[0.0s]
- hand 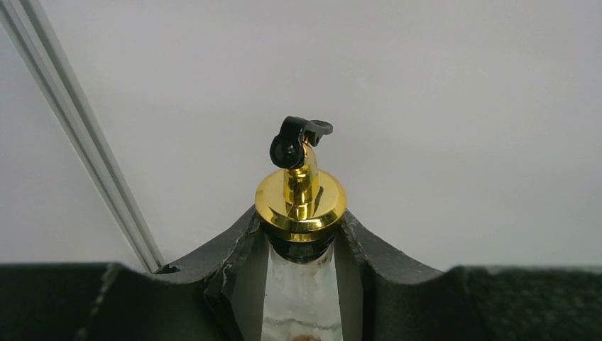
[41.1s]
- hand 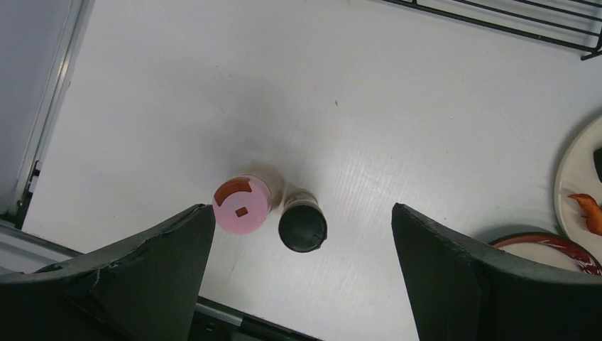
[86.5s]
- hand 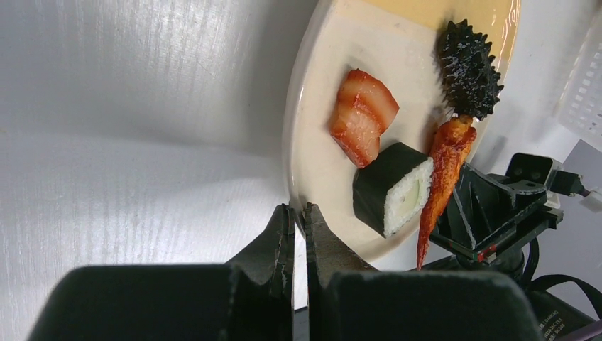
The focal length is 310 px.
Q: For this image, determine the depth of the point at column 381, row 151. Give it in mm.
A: 181 millimetres
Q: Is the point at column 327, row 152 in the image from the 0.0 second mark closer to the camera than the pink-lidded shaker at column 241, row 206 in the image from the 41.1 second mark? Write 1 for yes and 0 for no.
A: 0
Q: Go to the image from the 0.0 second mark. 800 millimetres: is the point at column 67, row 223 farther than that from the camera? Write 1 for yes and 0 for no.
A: 0
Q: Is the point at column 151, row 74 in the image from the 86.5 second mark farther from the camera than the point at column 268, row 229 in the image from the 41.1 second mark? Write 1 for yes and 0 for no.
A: 0
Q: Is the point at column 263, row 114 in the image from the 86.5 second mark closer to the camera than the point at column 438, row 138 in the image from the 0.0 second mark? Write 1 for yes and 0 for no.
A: 1
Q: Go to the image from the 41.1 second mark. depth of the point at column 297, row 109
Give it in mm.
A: 352 millimetres
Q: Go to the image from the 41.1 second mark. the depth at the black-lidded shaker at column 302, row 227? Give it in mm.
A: 256 millimetres
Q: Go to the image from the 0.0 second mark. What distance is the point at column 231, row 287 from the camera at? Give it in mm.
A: 70 millimetres
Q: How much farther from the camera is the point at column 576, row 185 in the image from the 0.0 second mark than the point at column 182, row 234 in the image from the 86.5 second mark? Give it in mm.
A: 152 millimetres
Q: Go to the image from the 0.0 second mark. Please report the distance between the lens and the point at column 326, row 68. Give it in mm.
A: 298 millimetres
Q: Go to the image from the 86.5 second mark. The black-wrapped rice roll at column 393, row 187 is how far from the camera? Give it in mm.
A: 156 millimetres
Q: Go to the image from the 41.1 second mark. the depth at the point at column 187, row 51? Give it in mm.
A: 345 millimetres
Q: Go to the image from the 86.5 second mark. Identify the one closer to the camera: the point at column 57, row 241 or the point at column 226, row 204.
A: the point at column 57, row 241
